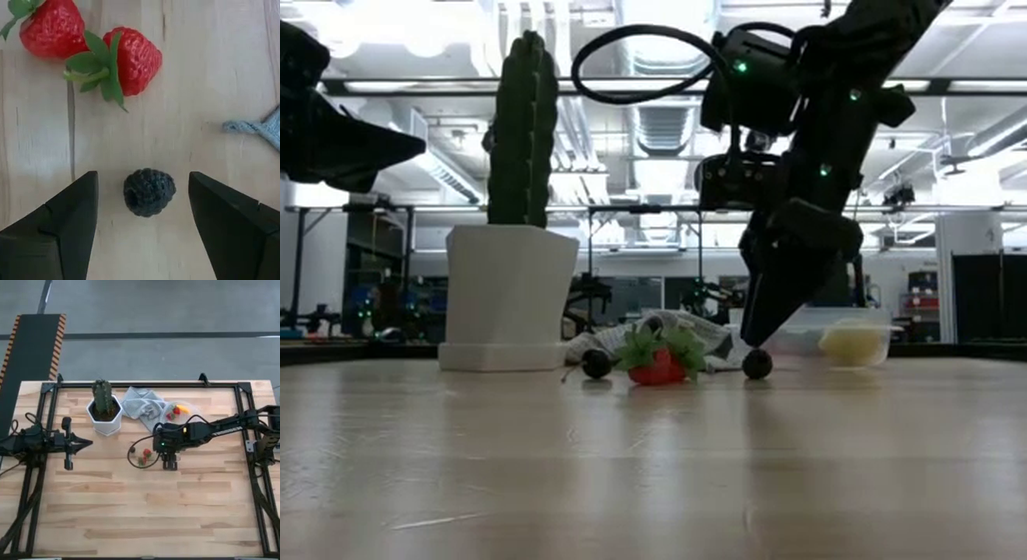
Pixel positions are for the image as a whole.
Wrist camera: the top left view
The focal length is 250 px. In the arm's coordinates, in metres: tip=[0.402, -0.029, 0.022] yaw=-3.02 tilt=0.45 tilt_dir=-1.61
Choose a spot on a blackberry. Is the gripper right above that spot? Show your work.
Blackberry: pixel (148, 191)
Where the gripper would land: (146, 180)
Gap right in the picture ≈ 0.001 m
Gap up in the picture ≈ -0.005 m
Picture right, in the arm's axes = (cos(yaw), sin(yaw)) = (cos(-3.02), sin(-3.02)) = (-0.993, -0.121)
Picture up, in the arm's axes = (-sin(yaw), cos(yaw)) = (0.121, -0.993)
Move = gap right × picture right + gap up × picture up = 0.001 × (-0.993, -0.121) + (-0.005) × (0.121, -0.993) = (-0.002, 0.005) m
Target = tip + move = (0.402, -0.029) + (-0.002, 0.005) = (0.400, -0.024) m
Length of the move = √((-0.002)² + 0.005²) = 0.005 m
Lined up (within 0.02 m)? 0.005 < 0.02, so yes
